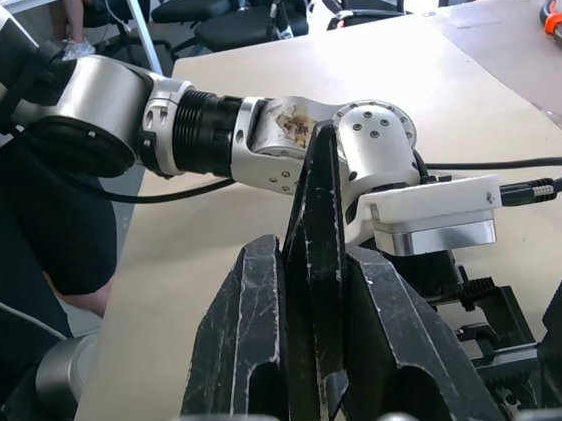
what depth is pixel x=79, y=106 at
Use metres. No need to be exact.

Pixel x=79, y=106 sits 0.23 m from the camera.

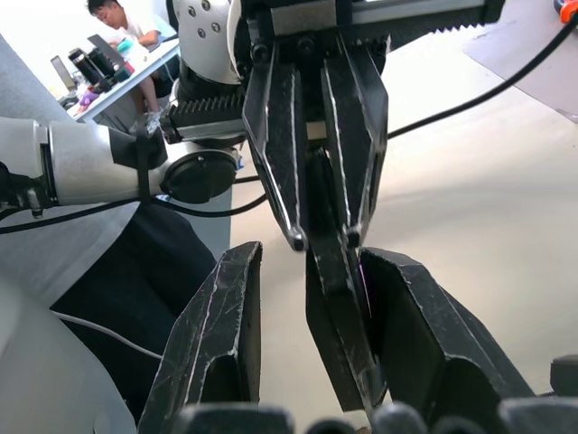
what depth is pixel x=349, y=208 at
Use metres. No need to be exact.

Pixel x=349, y=208 sits 0.08 m from the camera.

